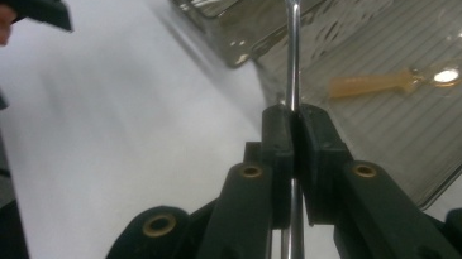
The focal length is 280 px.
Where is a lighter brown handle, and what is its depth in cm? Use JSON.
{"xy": [347, 86], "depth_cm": 25.6}
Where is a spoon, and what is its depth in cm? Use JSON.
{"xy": [448, 72], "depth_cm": 26.1}
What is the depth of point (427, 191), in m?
0.215
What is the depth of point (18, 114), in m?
0.307
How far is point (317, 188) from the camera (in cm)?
7.4
